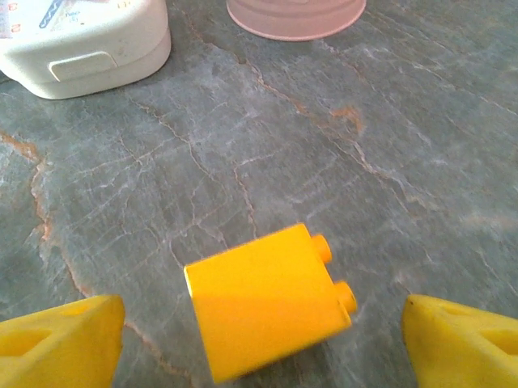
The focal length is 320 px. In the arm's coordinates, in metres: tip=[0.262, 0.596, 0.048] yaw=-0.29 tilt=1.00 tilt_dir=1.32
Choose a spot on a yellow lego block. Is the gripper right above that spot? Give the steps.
Yellow lego block: pixel (267, 300)
Where the gripper would land: (263, 310)
Error right in the picture ≈ 0.002 m
Error up in the picture ≈ 0.002 m
Picture right, in the arm's axes = (cos(yaw), sin(yaw)) = (cos(-0.29), sin(-0.29)) = (0.958, -0.286)
Picture up, in the arm's axes = (-sin(yaw), cos(yaw)) = (0.286, 0.958)
Move = error right * picture right + error up * picture up = 0.002 * (0.958, -0.286) + 0.002 * (0.286, 0.958) = (0.002, 0.001) m
New position = tip + move = (0.262, 0.596) + (0.002, 0.001) = (0.264, 0.597) m
Distance to move = sqrt(0.002^2 + 0.001^2) = 0.002 m
Lined up (within 0.02 m)? 0.002 < 0.02, so yes
